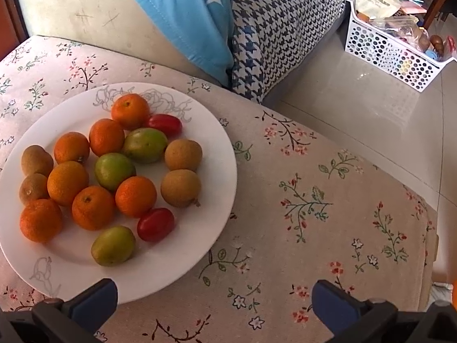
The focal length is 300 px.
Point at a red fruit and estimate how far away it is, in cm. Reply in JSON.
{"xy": [156, 224], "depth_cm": 19.9}
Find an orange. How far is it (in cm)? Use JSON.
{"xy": [135, 197], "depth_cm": 19.8}
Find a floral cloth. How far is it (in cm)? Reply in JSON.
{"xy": [314, 213], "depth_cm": 23.0}
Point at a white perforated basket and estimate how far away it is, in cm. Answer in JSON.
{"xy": [368, 42], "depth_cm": 84.3}
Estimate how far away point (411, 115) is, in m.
0.814
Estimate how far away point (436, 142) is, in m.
0.758
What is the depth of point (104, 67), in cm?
29.2
